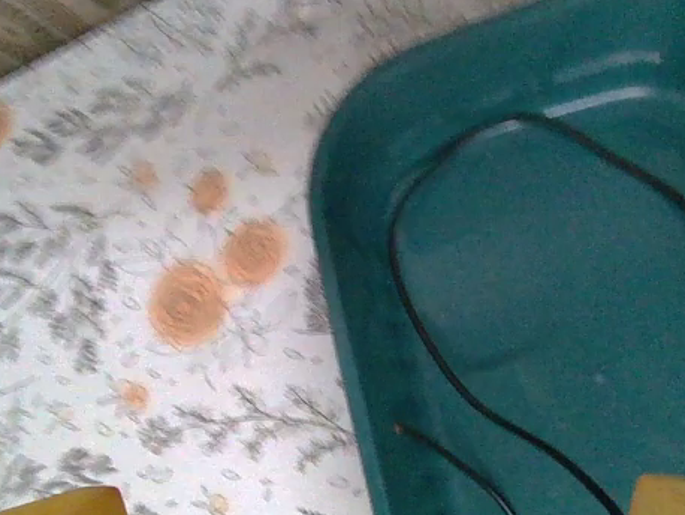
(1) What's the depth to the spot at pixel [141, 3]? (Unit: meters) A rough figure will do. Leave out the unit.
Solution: 0.32
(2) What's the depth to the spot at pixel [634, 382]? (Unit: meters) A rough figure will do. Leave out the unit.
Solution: 0.22
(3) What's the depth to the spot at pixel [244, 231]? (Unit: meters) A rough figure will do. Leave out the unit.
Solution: 0.28
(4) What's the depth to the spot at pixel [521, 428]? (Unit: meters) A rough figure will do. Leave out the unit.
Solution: 0.23
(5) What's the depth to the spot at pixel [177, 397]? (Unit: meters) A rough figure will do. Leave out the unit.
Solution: 0.27
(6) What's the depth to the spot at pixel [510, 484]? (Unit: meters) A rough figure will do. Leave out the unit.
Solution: 0.22
